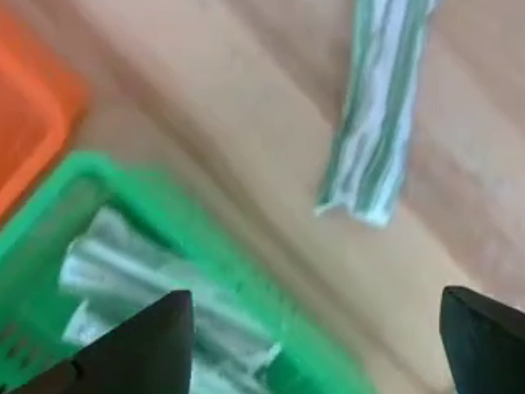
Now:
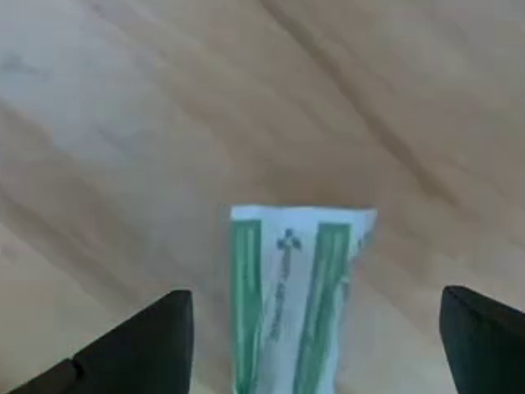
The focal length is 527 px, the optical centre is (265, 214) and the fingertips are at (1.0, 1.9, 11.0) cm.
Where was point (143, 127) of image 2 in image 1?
out of view
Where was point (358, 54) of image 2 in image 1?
out of view
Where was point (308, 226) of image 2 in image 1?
out of view
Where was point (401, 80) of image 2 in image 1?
out of view
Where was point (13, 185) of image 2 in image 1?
out of view
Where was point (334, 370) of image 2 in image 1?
[412, 101]
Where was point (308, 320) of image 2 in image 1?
[399, 52]
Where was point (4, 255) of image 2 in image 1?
[199, 6]
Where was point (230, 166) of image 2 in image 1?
out of view
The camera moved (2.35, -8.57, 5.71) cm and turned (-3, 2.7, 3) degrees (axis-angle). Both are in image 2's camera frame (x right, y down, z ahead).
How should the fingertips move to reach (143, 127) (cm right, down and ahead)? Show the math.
Match in image 1: out of view, so can't triangulate
Estimated depth: about 10.1 cm
Right of the camera = (x - centre x) * depth / focal length = (143 - 265) * 10.1 / 527 = -2.3 cm
Down from the camera = (y - centre y) * depth / focal length = (127 - 214) * 10.1 / 527 = -1.7 cm
From the fingertips = (right, down, depth) - fingertips = (-2.3, -1.7, 10.1) - (1.0, 1.9, 11.0) = (-3.3, -3.6, -0.9) cm
Is that point where the fingertips would close? no
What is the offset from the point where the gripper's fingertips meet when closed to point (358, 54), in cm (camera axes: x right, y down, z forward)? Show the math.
Match in image 1: out of view, so can't triangulate
Estimated depth: about 9.5 cm
Right of the camera = (x - centre x) * depth / focal length = (358 - 265) * 9.5 / 527 = 1.7 cm
Down from the camera = (y - centre y) * depth / focal length = (54 - 214) * 9.5 / 527 = -2.9 cm
From the fingertips = (right, down, depth) - fingertips = (1.7, -2.9, 9.5) - (1.0, 1.9, 11.0) = (0.7, -4.8, -1.5) cm
Is that point where the fingertips would close? no
